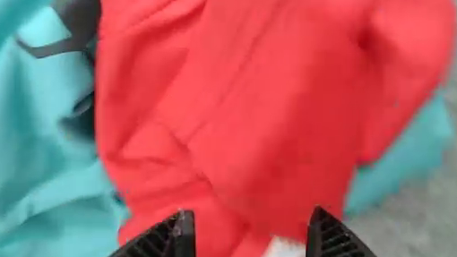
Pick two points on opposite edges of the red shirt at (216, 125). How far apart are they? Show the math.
Actual size ~ 11.7 cm
Edges: (96, 125), (407, 125)
Apparent size = 407 - 96 = 311 px
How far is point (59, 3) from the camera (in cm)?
13.4
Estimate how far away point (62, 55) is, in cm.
13.5
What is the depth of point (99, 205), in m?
0.182
